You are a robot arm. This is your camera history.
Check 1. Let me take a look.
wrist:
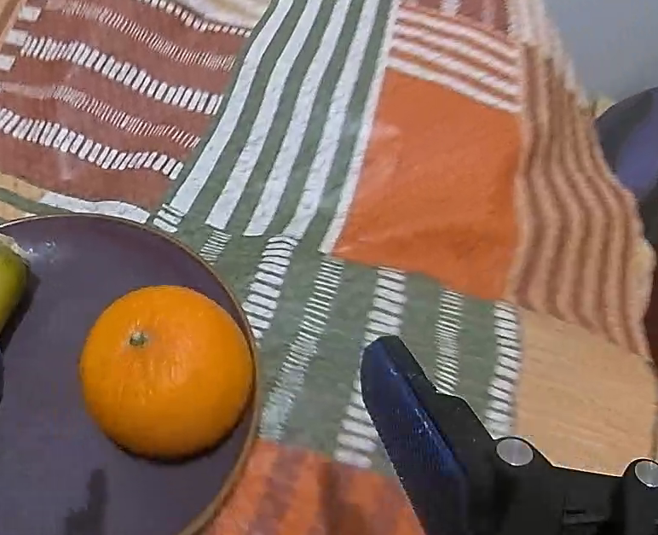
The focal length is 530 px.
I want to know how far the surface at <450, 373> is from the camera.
around 10.1 inches

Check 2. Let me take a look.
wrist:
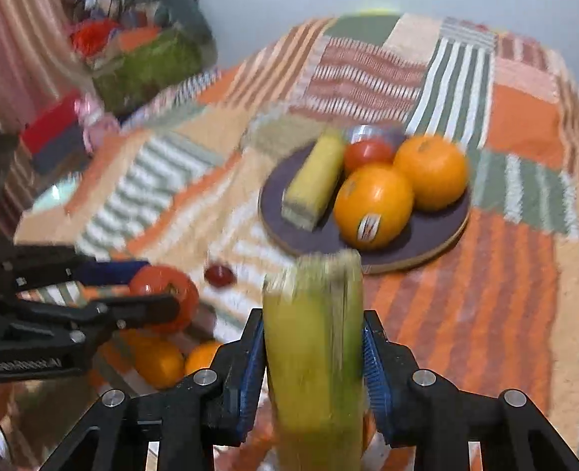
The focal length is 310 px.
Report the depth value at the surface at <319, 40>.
around 18.4 inches

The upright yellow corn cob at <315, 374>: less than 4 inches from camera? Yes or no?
yes

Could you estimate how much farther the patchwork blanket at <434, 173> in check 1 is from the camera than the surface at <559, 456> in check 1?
around 3.9 inches

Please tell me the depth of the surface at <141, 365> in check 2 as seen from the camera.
around 7.0 inches

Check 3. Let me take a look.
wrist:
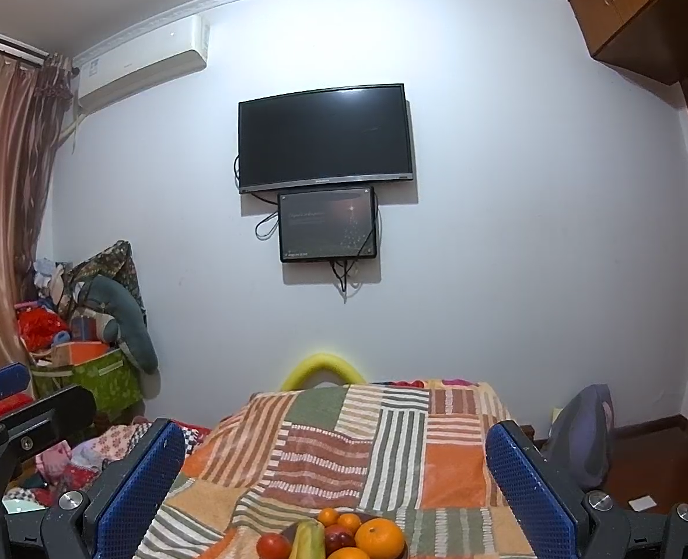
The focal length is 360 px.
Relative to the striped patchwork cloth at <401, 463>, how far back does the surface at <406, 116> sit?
around 30.8 inches

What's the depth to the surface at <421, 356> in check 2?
around 6.4 inches

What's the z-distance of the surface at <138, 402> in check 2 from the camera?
around 2.7 inches

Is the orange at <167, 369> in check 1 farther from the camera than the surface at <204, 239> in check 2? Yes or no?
no

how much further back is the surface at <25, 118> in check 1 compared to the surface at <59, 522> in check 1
around 5.9 inches

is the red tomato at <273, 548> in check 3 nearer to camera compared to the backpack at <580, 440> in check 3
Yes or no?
yes

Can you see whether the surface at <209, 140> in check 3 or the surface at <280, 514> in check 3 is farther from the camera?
the surface at <209, 140> in check 3

